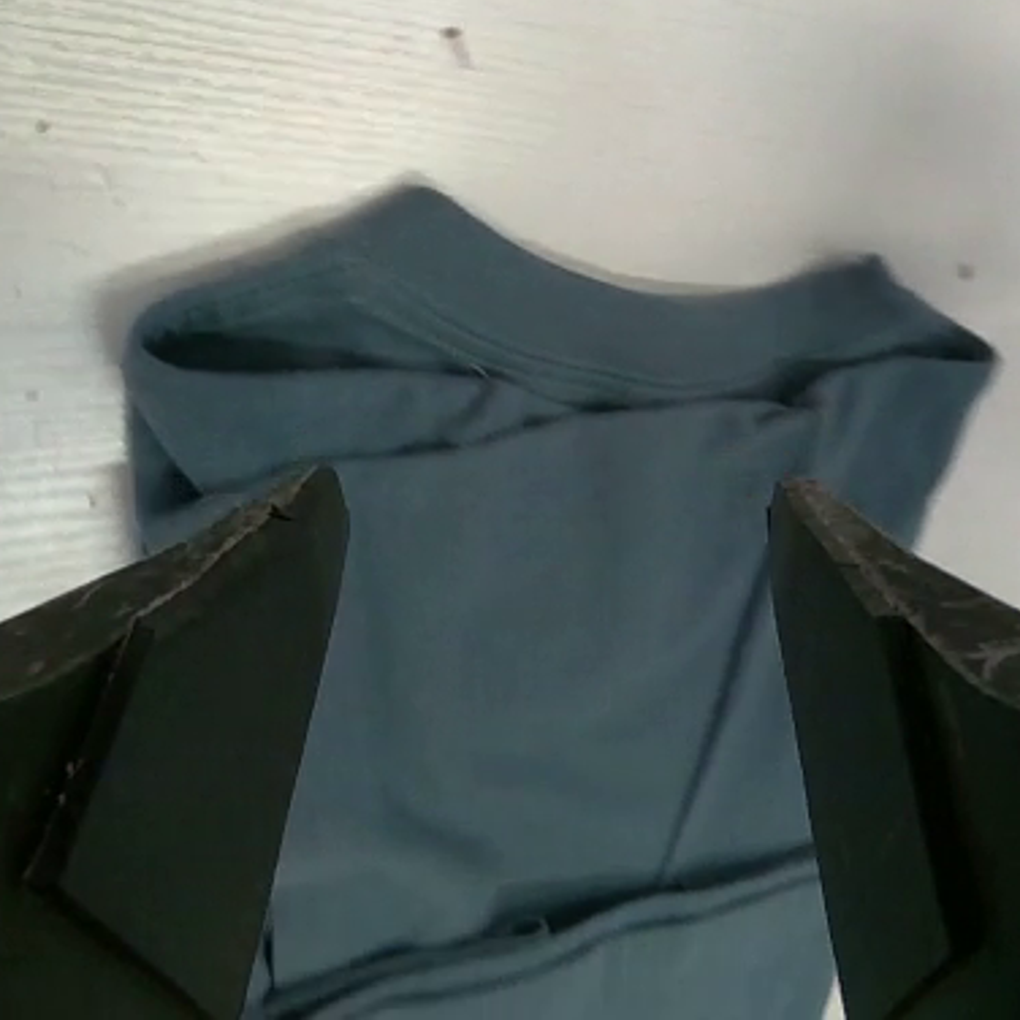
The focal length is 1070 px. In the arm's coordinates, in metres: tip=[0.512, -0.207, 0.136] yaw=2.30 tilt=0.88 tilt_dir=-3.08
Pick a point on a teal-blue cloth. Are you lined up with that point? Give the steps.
Teal-blue cloth: pixel (546, 809)
Going straight down, the gripper lands at: (287, 367)
Gap right in the image ≈ 0.067 m
Gap up in the image ≈ -0.141 m
Image right, in the arm's axes = (cos(yaw), sin(yaw)) = (cos(2.30), sin(2.30)) = (-0.666, 0.746)
Image up, in the arm's axes = (-sin(yaw), cos(yaw)) = (-0.746, -0.666)
Move = gap right * image right + gap up * image up = 0.067 * (-0.666, 0.746) + (-0.141) * (-0.746, -0.666) = (0.061, 0.144) m
Goal = tip + move = (0.512, -0.207) + (0.061, 0.144) = (0.573, -0.063) m
Distance to move = sqrt(0.061^2 + 0.144^2) = 0.156 m
Lined up (within 0.02 m)? 0.156 >= 0.02, so no
